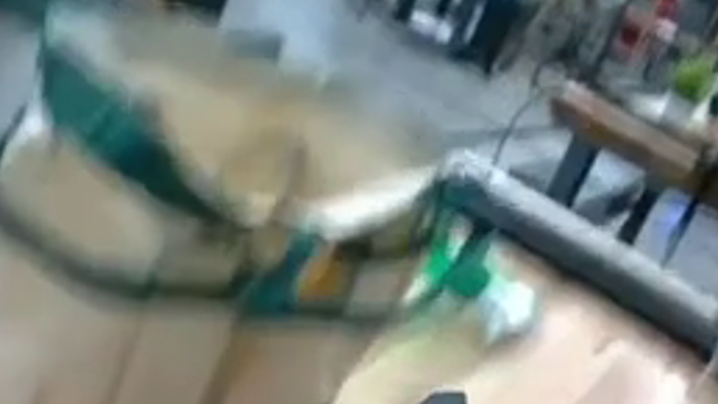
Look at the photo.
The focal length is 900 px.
More than 700 mm between the camera and the surface at (232,266)?
=> no
More than 200 mm between the camera and the surface at (204,57)?
=> yes
More than 100 mm between the camera and the surface at (157,346)?
=> yes
More than 600 mm between the camera and the surface at (20,160)?
=> no
More than 7000 mm between the camera and the surface at (527,82)?
=> no
More than 10000 mm between the camera and the surface at (571,9)?
=> no
